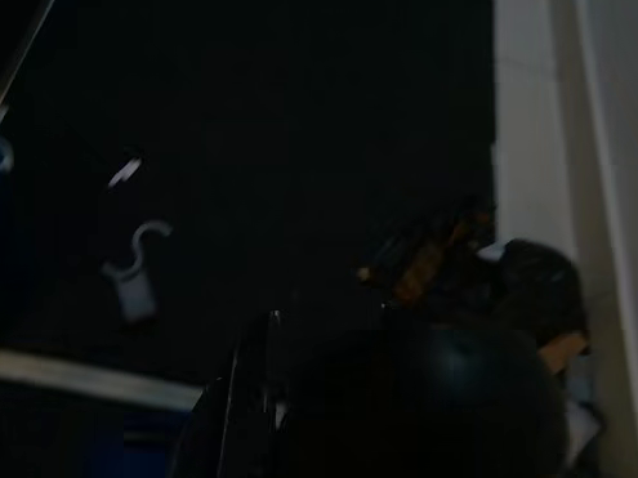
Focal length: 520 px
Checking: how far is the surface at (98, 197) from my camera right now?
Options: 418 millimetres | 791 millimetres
791 millimetres
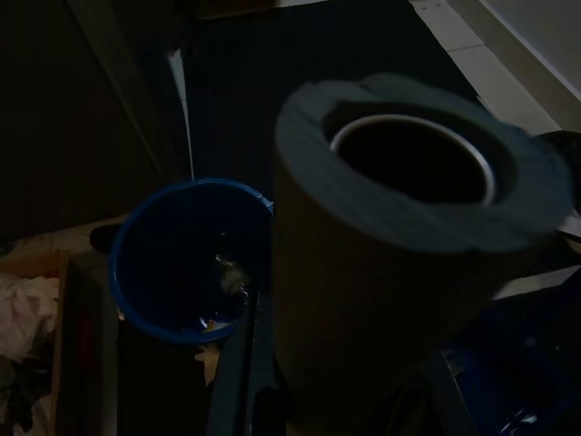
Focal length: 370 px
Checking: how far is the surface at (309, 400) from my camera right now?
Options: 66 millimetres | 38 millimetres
66 millimetres
